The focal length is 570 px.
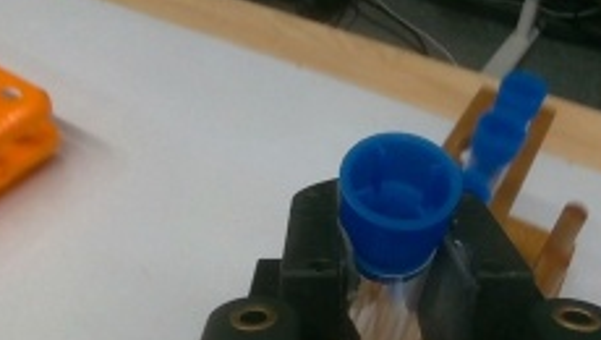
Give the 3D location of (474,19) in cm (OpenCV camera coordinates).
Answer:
(55.4, -47.7, 180.8)

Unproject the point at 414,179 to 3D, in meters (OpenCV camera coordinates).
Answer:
(0.018, 0.001, 0.087)

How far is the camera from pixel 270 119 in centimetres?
38.0

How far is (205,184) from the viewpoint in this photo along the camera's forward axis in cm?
33.5

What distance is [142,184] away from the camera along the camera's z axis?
13.17 inches

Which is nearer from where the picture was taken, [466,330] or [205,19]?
[466,330]

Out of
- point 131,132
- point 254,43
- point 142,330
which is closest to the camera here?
point 142,330

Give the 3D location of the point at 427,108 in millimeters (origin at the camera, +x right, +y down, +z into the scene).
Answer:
(96, -46, 426)

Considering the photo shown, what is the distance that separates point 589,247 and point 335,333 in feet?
0.888

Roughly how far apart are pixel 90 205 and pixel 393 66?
0.264m

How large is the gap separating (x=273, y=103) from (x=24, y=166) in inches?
6.22

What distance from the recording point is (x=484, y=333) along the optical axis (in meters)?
0.074

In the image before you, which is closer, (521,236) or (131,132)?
(521,236)

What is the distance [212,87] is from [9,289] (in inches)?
7.48

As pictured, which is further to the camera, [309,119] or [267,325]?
[309,119]

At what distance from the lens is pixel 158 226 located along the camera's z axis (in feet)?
1.018

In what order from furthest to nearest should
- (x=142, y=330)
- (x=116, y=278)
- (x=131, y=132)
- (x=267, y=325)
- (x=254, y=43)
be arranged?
(x=254, y=43) → (x=131, y=132) → (x=116, y=278) → (x=142, y=330) → (x=267, y=325)

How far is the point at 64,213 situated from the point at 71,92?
0.118 metres

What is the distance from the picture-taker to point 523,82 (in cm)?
19.7

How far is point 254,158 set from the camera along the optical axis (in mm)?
352

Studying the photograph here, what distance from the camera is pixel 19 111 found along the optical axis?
30.8 centimetres

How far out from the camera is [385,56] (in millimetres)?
479

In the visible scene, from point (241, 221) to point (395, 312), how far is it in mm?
225
